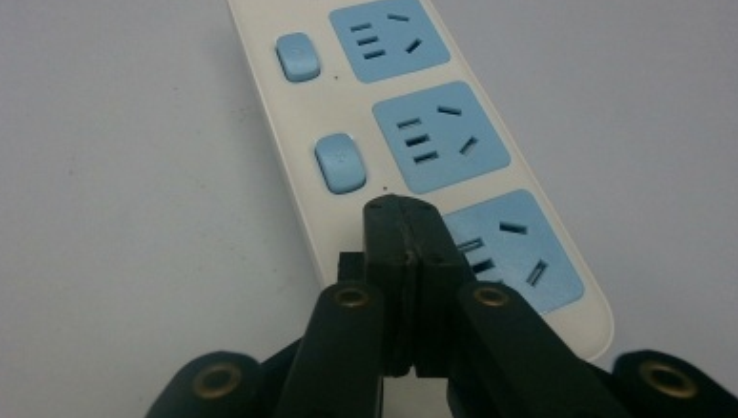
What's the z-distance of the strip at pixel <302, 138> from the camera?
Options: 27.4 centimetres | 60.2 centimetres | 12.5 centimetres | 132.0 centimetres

12.5 centimetres

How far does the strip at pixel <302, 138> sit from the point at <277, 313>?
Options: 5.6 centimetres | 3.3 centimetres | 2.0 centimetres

5.6 centimetres

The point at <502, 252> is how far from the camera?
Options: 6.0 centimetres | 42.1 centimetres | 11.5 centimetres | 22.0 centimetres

11.5 centimetres

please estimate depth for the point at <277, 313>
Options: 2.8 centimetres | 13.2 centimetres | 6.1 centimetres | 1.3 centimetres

13.2 centimetres

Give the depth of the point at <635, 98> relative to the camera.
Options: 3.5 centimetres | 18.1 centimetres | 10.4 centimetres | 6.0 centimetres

18.1 centimetres

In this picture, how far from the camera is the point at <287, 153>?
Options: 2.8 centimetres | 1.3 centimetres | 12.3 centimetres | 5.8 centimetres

12.3 centimetres

